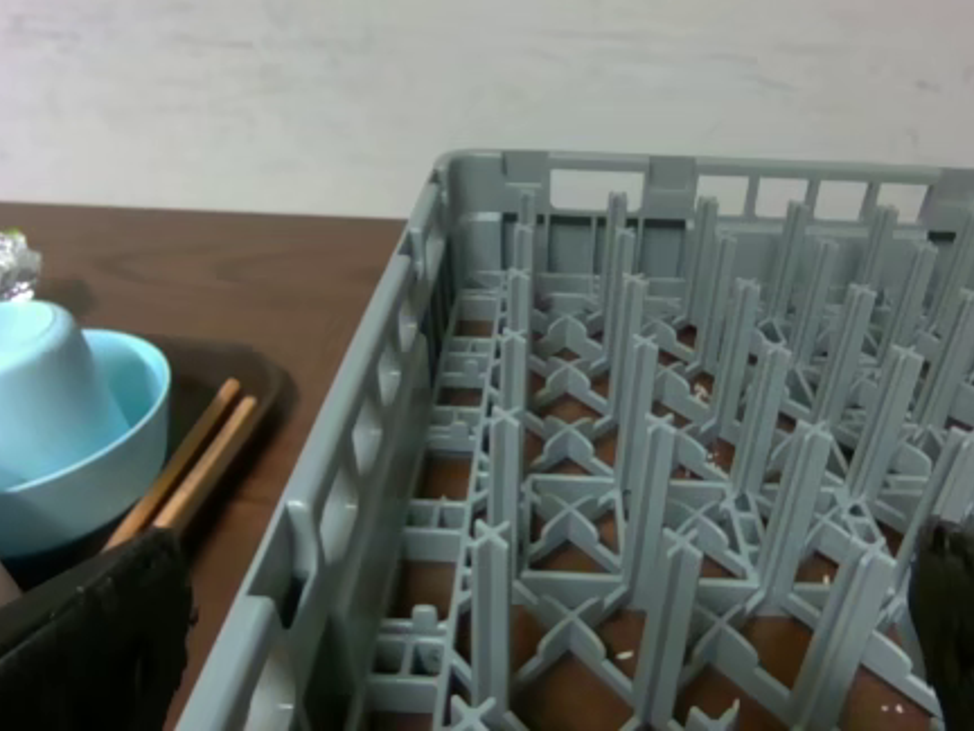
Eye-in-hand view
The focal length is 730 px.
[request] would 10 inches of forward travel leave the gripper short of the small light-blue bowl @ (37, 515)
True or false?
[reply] False
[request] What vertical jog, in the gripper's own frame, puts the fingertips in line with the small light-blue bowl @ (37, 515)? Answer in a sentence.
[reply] The TCP, moving up or down in the gripper's frame to center on the small light-blue bowl @ (37, 515), needs to go 4.4 inches down.
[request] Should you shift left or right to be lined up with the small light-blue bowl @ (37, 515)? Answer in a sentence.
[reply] Measured against the claw, the small light-blue bowl @ (37, 515) lies left.
